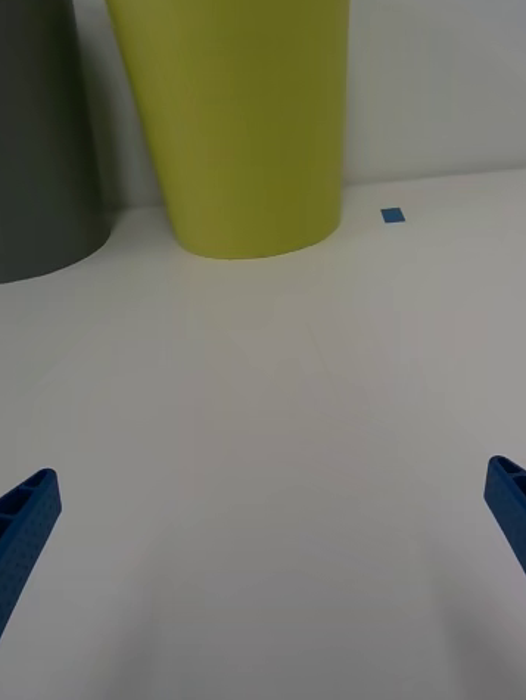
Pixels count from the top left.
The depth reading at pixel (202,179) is 45.5 centimetres.
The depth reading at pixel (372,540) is 23.7 centimetres.
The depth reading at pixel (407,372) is 32.9 centimetres.
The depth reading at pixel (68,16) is 45.2 centimetres.
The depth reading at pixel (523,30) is 54.1 centimetres.
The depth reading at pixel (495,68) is 56.2 centimetres.
